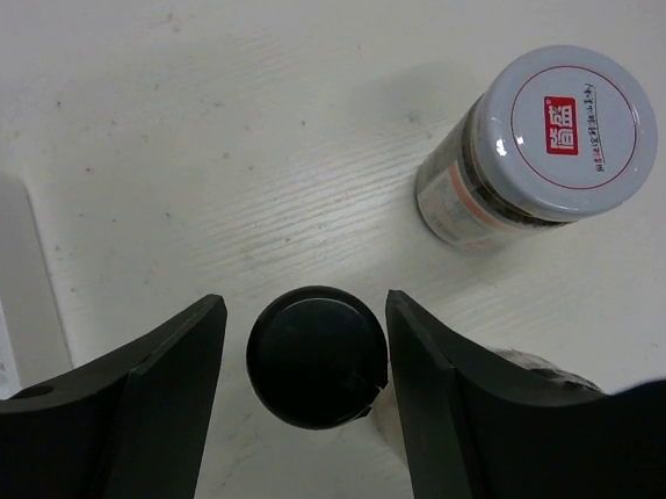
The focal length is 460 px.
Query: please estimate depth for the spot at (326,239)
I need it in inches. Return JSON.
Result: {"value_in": 9.4}
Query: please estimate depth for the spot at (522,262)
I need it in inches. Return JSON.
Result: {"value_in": 9.7}
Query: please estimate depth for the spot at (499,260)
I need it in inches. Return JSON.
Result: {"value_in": 9.7}
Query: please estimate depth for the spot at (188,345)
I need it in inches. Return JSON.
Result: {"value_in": 4.2}
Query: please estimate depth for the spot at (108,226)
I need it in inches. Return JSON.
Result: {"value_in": 9.1}
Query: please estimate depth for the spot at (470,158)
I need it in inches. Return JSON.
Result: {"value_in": 6.7}
